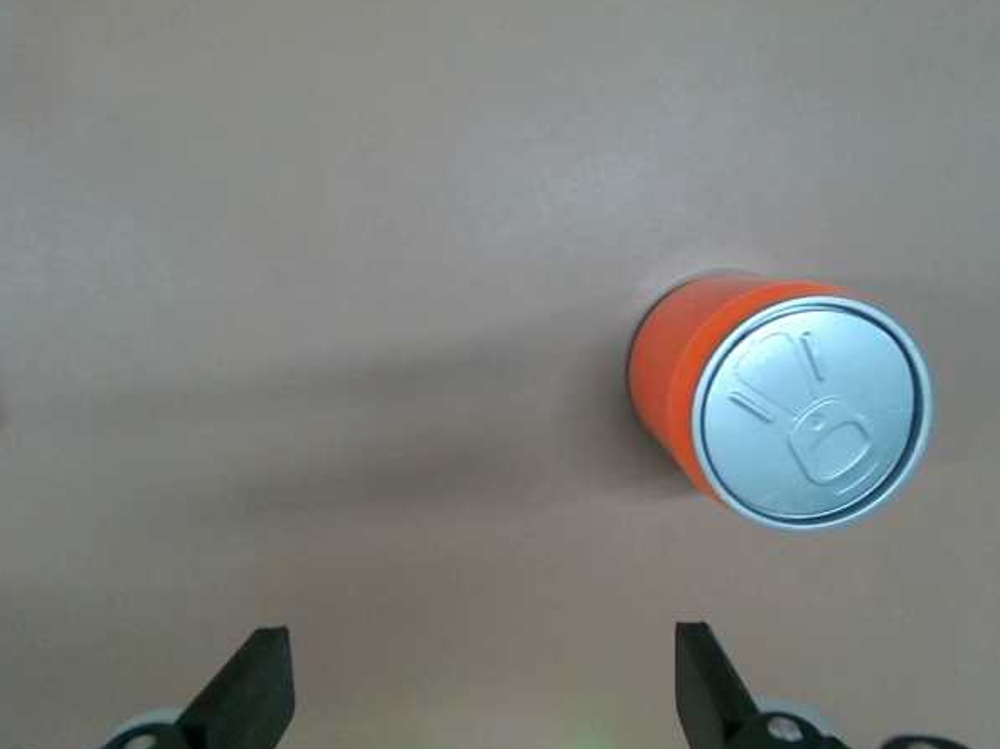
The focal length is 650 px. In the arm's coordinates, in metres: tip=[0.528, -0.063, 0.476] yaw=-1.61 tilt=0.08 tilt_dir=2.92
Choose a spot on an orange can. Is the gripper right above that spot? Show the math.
Orange can: pixel (783, 393)
Where the gripper would land: (518, 363)
Gap right in the picture ≈ 0.181 m
Gap up in the picture ≈ 0.007 m (measured parallel to the ground, though from here the point appears below the landing spot)
Picture right, in the arm's axes = (cos(yaw), sin(yaw)) = (cos(-1.61), sin(-1.61)) = (-0.039, -0.999)
Picture up, in the arm's axes = (-sin(yaw), cos(yaw)) = (0.999, -0.039)
Move = gap right × picture right + gap up × picture up = 0.181 × (-0.039, -0.999) + 0.007 × (0.999, -0.039) = (0.000, -0.181) m
New position = tip + move = (0.528, -0.063) + (0.000, -0.181) = (0.528, -0.244) m
Length of the move = √(0.000² + (-0.181)²) = 0.181 m
Lined up (within 0.02 m)? 0.181 ≥ 0.02, so no
